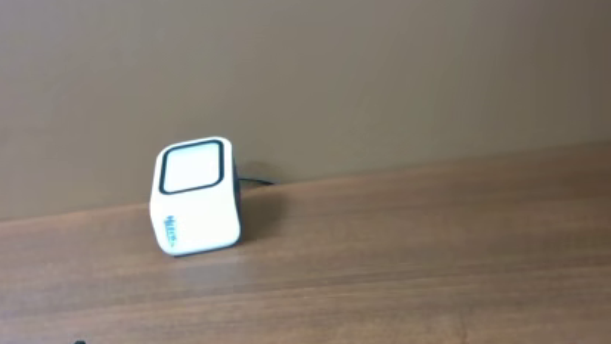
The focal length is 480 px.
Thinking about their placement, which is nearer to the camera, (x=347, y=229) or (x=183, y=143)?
(x=347, y=229)

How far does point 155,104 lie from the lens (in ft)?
2.02

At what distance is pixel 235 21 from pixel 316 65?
0.11 meters

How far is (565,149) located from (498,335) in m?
0.35

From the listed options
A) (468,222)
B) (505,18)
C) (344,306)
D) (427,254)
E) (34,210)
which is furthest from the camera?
(34,210)

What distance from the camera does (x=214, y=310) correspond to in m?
0.42

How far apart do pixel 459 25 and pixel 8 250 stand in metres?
0.62

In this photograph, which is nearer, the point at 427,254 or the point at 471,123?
the point at 427,254

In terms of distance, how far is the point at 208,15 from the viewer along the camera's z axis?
0.57 m

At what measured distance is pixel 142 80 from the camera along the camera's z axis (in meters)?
0.60

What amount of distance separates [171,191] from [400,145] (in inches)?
11.35

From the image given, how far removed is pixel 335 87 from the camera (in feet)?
1.94

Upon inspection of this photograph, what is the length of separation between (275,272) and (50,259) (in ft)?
0.95

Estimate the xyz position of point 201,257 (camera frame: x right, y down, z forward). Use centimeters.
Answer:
(-11.0, 9.1, 50.9)

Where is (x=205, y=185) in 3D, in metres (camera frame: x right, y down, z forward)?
(-0.106, 0.015, 0.516)

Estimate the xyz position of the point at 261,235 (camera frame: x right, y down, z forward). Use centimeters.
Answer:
(-4.8, 7.0, 53.0)

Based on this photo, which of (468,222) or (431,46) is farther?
(431,46)

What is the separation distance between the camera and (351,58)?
57.5 cm

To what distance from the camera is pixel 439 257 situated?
17.02 inches

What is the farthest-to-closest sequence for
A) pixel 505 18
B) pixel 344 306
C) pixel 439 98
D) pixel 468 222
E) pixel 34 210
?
pixel 34 210
pixel 439 98
pixel 505 18
pixel 468 222
pixel 344 306

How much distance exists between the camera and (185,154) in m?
0.56

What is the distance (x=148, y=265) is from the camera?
0.51m

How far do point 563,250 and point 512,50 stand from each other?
0.26m
